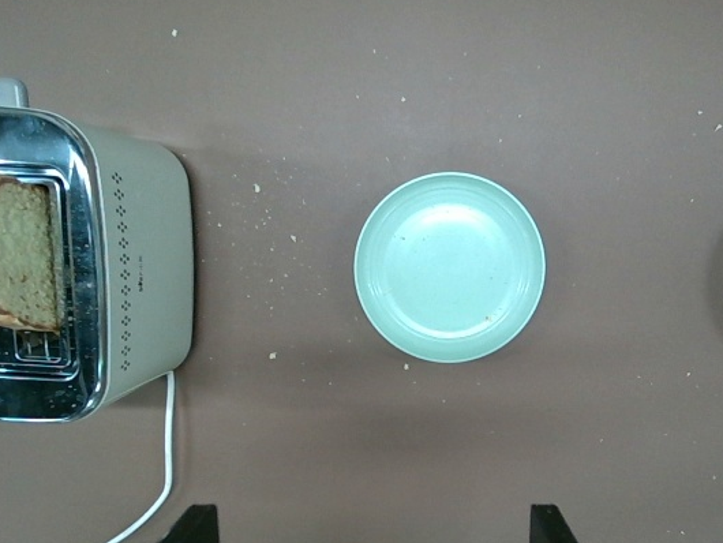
How far to go forward till I'm level with the toaster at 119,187?

27.6 cm

I'm trying to aim at the slice at 12,281 — tell me the sideways and up/down shift.

27.4 cm left, 6.8 cm up

What forward distance along the tool axis separates the fingertips from the slice at 12,281?

21.7 cm

Need to align with the toaster: what's my horizontal and vertical correction?

22.7 cm left, 14.3 cm up

